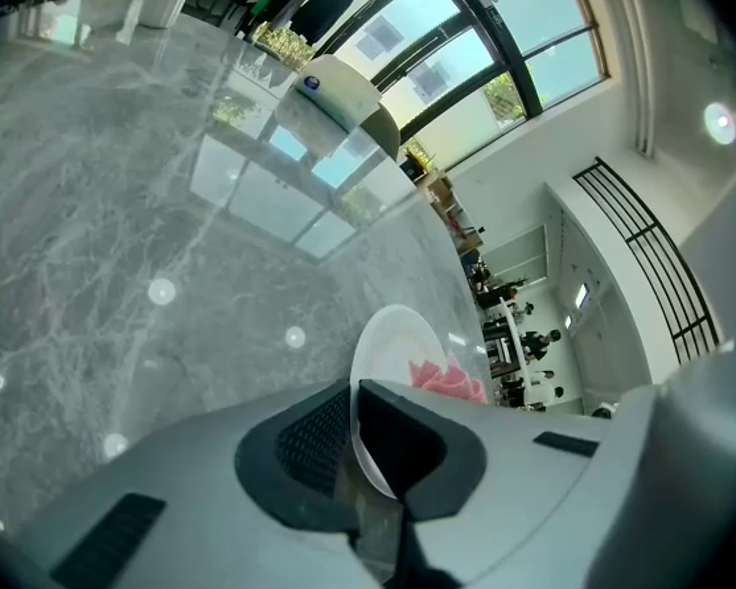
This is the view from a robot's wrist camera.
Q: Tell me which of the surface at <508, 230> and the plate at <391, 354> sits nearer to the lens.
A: the plate at <391, 354>
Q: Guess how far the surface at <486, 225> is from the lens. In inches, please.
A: around 142.3 inches
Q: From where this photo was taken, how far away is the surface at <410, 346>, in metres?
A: around 0.174 metres
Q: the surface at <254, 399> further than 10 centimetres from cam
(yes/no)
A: no
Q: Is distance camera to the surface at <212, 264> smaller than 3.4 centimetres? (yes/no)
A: no
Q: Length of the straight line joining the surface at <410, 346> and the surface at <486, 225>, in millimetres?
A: around 4429 millimetres
